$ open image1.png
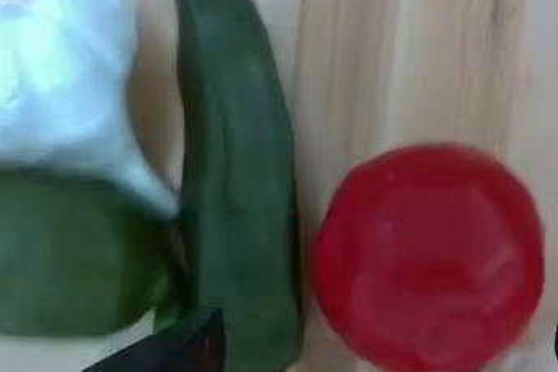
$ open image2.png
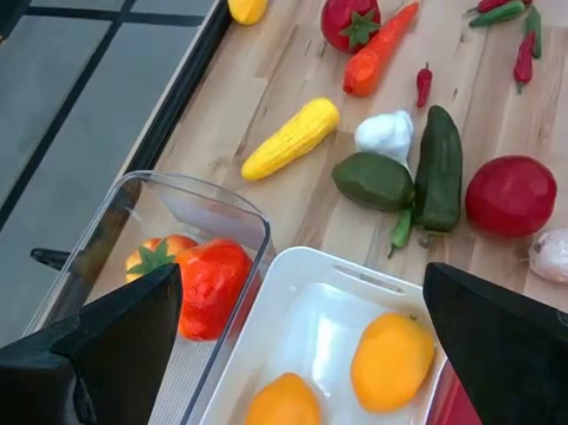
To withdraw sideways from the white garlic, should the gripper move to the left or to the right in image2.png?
left
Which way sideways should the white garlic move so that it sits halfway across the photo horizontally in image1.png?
right
